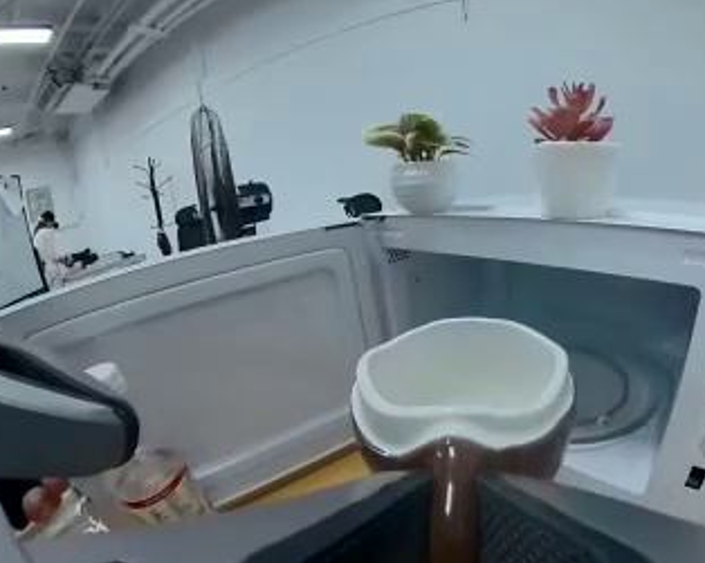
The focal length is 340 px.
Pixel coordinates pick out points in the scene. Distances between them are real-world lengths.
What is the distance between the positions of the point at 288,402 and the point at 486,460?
27.9 centimetres

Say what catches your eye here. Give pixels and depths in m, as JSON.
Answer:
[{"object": "thin brown handle", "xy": [452, 519], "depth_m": 0.089}]

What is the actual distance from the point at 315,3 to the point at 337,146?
1140mm

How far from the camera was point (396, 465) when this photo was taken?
11.2 cm

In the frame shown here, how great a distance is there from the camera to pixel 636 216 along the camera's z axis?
0.524 ft

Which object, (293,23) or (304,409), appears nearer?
(304,409)

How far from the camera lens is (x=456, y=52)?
1.74 meters

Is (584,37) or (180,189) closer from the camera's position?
(584,37)

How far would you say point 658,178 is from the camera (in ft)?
3.84

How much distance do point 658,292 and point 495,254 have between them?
0.989ft

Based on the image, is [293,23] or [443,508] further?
[293,23]

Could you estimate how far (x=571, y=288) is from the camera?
42.8 cm

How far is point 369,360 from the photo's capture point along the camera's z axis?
146mm

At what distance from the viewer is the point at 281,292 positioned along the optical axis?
32.3 cm

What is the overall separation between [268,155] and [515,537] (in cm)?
300.8

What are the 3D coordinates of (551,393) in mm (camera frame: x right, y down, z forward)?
(70, 42, 104)

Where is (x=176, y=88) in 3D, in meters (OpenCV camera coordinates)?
(-1.940, -1.981, 3.372)

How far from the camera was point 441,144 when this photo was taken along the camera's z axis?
0.26 meters
